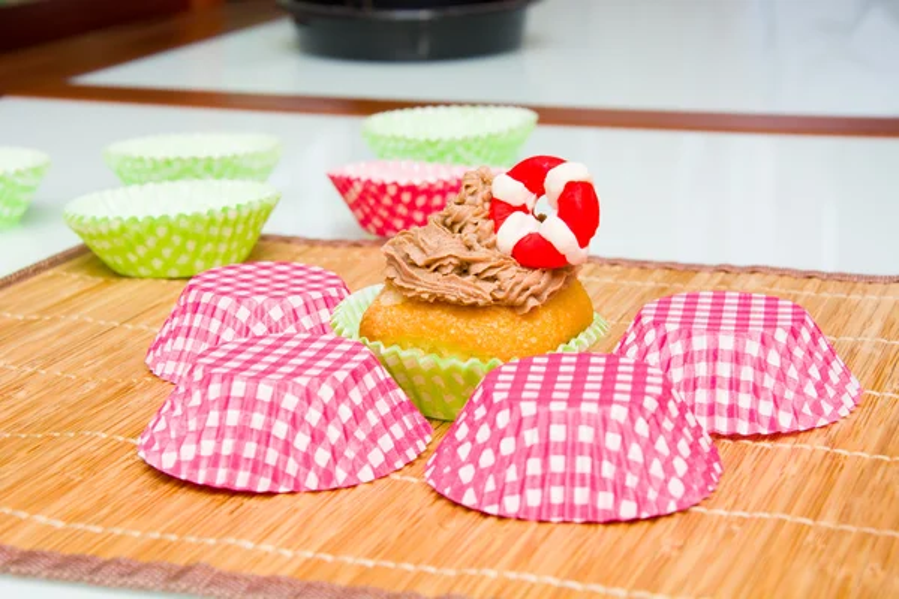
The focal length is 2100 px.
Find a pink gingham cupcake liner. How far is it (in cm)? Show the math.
Pixel: (576, 444)
Edges: (438, 447), (710, 444)
Apparent size = √((710 - 438)² + (447 - 444)²) = 272 px
Physical size ≈ 6.2 cm
Distance = focal length × physical size / apparent size = 2100 × 6.2 / 272 = 47.9 cm
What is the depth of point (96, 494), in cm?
49.3
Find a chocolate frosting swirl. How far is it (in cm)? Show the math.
Pixel: (466, 258)
Edges: (394, 237), (564, 286)
Apparent size = √((564 - 394)² + (286 - 237)²) = 177 px
Physical size ≈ 4.4 cm
Distance = focal length × physical size / apparent size = 2100 × 4.4 / 177 = 52.2 cm
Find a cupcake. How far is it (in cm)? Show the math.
Pixel: (483, 282)
Edges: (387, 366), (591, 186)
Apparent size = √((591 - 387)² + (366 - 186)²) = 272 px
Physical size ≈ 6.8 cm
Distance = focal length × physical size / apparent size = 2100 × 6.8 / 272 = 52.5 cm
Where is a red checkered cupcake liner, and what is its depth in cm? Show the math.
Pixel: (285, 418)
Edges: (144, 430), (417, 412)
Apparent size = √((417 - 144)² + (430 - 412)²) = 274 px
Physical size ≈ 6.5 cm
Distance = focal length × physical size / apparent size = 2100 × 6.5 / 274 = 49.8 cm
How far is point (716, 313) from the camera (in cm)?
54.1
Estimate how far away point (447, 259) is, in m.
0.52
